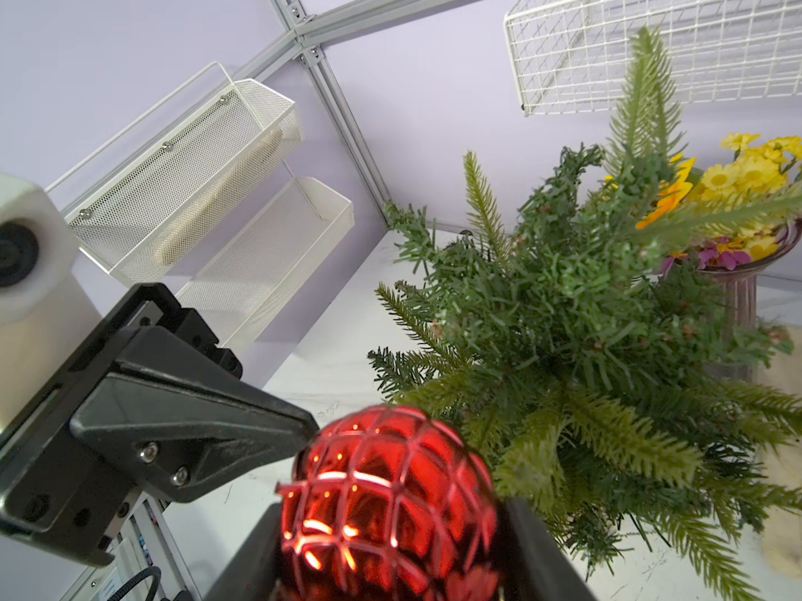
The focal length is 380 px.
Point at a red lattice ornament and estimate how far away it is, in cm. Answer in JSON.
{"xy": [390, 579], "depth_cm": 7.6}
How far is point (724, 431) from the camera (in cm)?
19.2
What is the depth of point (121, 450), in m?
0.142
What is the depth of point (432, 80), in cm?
60.2
